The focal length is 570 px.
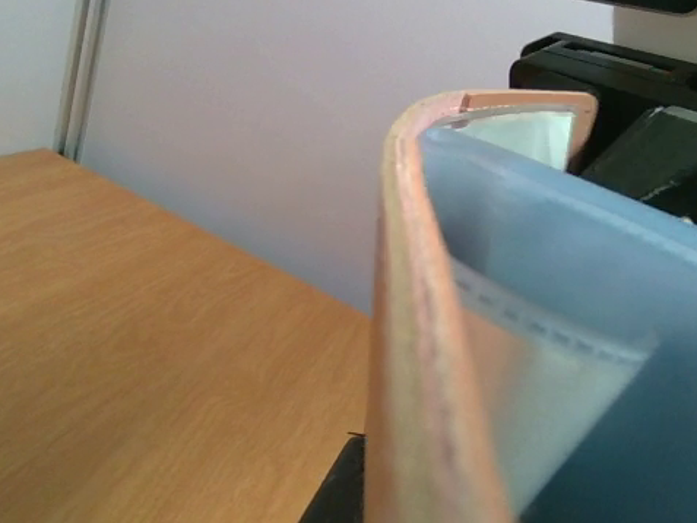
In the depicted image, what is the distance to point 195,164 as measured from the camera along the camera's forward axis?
858mm

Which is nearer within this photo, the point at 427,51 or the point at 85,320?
the point at 85,320

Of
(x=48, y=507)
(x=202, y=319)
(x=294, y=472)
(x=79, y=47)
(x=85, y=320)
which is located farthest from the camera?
(x=79, y=47)

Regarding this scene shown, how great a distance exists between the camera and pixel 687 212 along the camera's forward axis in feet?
0.388

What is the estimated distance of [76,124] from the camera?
2.922 ft

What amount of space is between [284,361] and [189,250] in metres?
0.231

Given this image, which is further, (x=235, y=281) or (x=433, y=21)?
(x=235, y=281)

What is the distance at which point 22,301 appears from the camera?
0.585 metres

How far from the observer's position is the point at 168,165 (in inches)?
34.34

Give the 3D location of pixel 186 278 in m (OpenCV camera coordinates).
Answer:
(-0.199, 0.021, 0.721)

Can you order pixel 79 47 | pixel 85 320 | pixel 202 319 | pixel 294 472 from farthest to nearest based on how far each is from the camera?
pixel 79 47, pixel 202 319, pixel 85 320, pixel 294 472

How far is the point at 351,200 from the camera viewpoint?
31.53 inches

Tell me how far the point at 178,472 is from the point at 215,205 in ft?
1.544

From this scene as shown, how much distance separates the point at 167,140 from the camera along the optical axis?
861 mm

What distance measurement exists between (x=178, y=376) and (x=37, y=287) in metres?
0.182

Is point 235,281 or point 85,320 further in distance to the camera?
point 235,281

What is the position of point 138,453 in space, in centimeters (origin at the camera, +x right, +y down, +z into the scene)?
(-17.3, 15.9, 48.2)

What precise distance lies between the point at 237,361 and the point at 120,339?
0.118m

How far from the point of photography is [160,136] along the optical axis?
863mm

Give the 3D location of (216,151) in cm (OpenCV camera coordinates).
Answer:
(-18.8, -15.9, 84.1)

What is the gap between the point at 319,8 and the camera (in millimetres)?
734

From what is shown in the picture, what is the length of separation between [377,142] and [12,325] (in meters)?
0.467

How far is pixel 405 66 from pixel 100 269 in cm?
44.3
